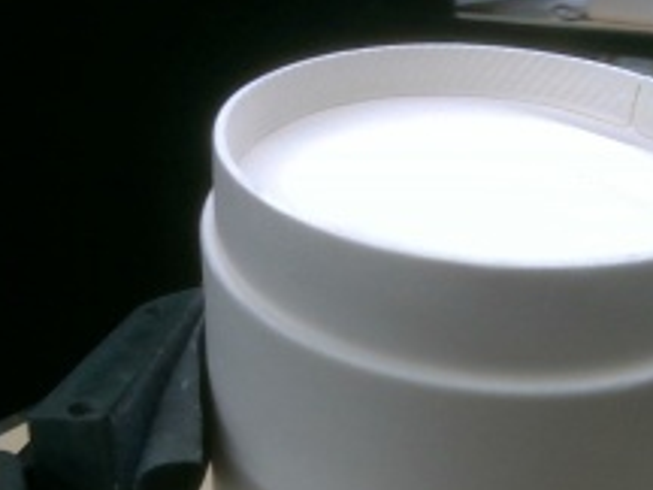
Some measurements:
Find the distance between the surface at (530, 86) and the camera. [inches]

3.8 inches

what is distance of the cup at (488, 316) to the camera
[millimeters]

53 millimeters

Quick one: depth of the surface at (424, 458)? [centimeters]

5.9 centimeters

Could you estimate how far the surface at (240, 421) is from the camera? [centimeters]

7.1 centimeters

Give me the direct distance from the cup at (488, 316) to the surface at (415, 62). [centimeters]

5.5 centimeters

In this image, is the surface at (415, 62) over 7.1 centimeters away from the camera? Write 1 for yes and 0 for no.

1

